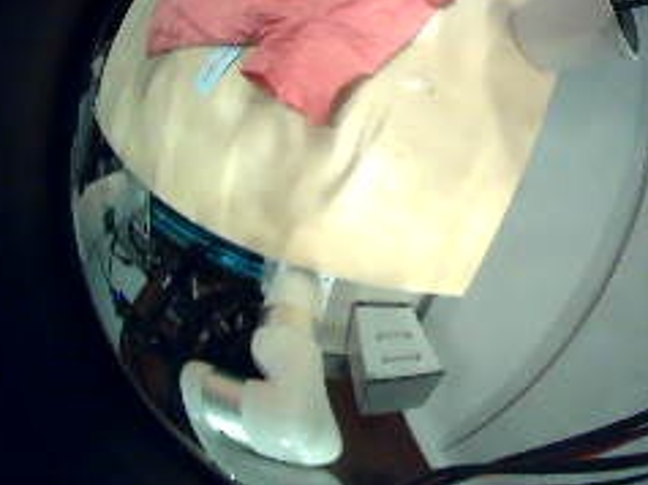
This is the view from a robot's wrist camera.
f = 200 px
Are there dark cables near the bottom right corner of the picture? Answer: Yes, there are dark cables
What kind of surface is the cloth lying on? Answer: A pale, light wood-coloured tabletop
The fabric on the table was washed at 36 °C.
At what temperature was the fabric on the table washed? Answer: It was washed at 36 °C.
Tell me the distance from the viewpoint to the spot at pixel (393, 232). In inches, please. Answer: 13.4
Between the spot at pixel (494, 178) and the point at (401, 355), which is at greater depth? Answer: point at (401, 355)
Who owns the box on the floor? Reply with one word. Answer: Unknown
